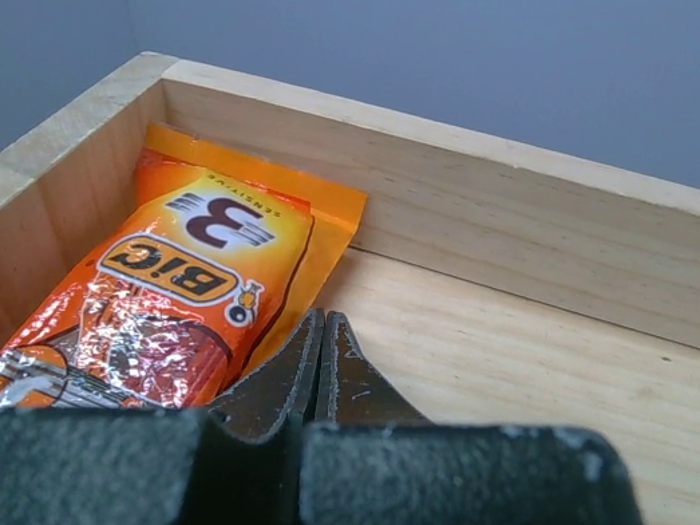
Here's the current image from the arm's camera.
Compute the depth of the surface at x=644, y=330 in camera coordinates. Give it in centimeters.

17.8 centimetres

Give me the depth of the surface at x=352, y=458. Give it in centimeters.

3.2 centimetres

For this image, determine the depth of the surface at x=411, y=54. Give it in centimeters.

33.8 centimetres

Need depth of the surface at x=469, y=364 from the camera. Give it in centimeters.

16.3 centimetres

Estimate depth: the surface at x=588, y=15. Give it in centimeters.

29.2 centimetres

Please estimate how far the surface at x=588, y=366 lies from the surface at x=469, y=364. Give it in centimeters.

4.0 centimetres

